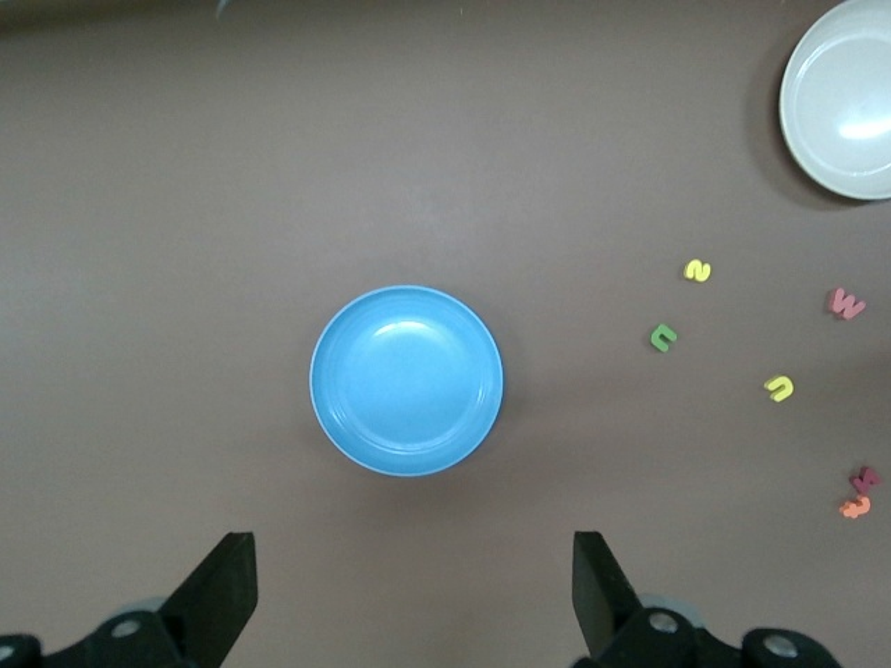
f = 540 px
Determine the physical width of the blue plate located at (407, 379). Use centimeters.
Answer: 19.6 cm.
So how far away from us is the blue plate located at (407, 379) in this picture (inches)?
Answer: 22.4 in.
